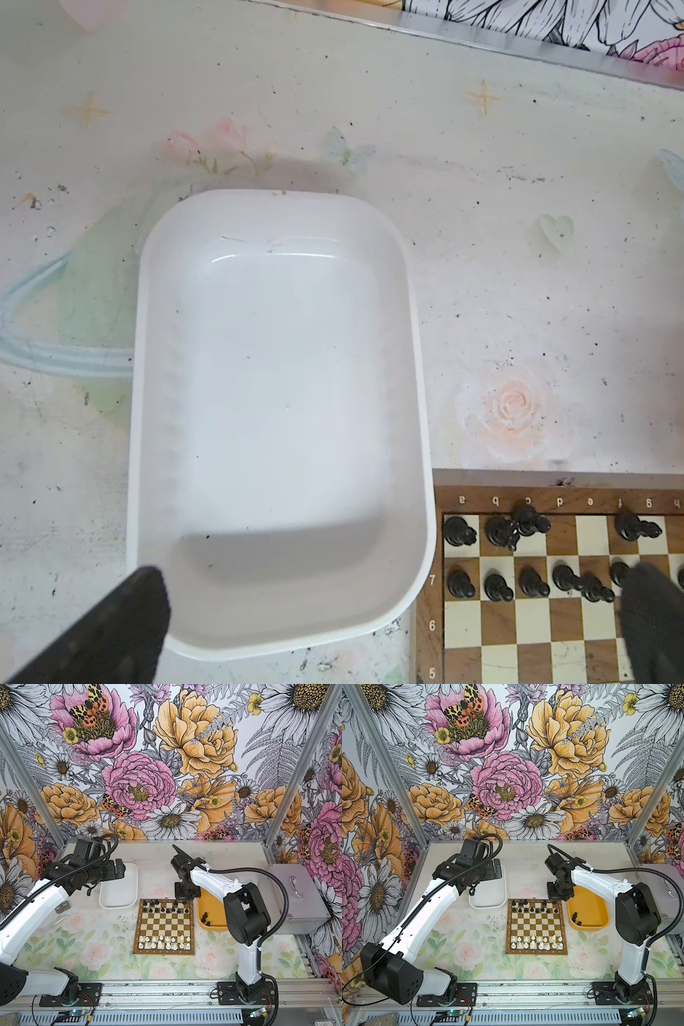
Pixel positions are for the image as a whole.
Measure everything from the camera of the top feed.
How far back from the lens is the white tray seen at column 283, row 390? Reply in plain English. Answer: From the lens, the white tray seen at column 283, row 390 is about 33.3 cm away.
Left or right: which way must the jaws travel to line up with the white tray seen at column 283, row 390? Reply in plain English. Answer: The white tray seen at column 283, row 390 is positioned to the gripper's left.
